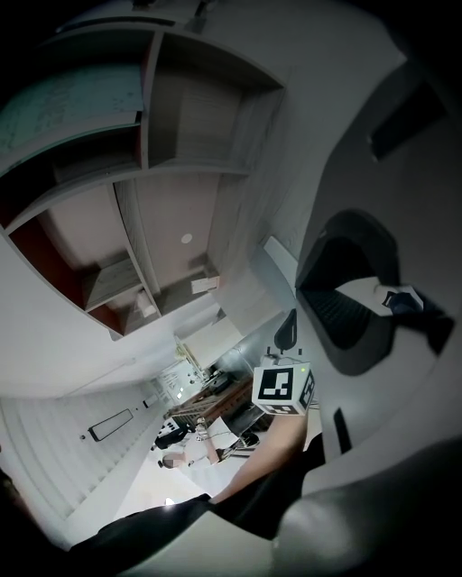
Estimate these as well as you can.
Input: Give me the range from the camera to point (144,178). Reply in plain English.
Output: The distance between the lens and point (144,178) is 10.4 inches.
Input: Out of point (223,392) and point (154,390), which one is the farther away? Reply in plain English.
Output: Comparing how far point (223,392) and point (154,390) are from the camera, the farther is point (154,390).
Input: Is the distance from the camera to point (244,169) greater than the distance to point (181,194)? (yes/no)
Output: no
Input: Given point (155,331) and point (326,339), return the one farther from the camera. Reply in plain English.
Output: Of point (155,331) and point (326,339), the more distant from the viewpoint is point (155,331).
